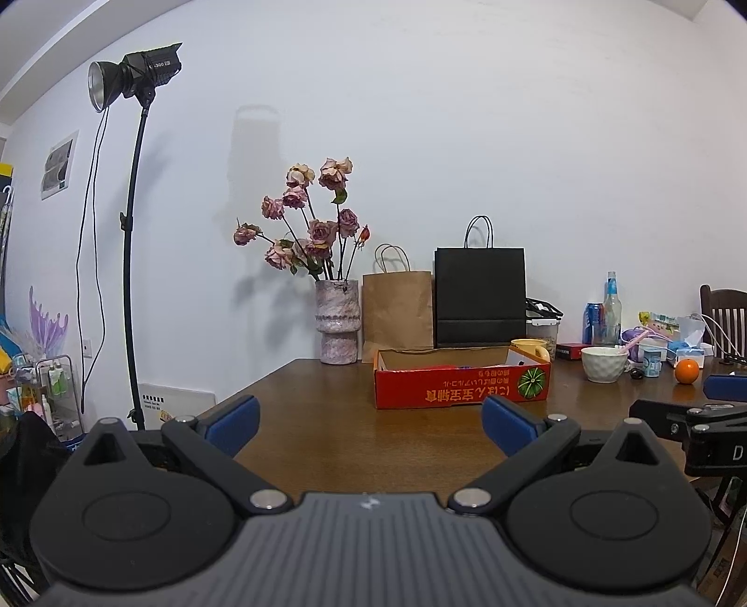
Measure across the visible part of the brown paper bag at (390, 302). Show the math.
True span: about 20.5 cm
Edges: (362, 302), (432, 302)
Span in the image = 432 - 362 = 70 px
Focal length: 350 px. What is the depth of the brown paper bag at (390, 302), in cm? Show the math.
Depth = focal length * true span / span in the image = 350 * 20.5 / 70 = 102.5 cm
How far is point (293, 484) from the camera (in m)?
0.339
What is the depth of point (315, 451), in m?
0.424
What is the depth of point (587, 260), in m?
0.961
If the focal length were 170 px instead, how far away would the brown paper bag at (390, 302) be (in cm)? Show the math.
Depth = focal length * true span / span in the image = 170 * 20.5 / 70 = 49.8 cm
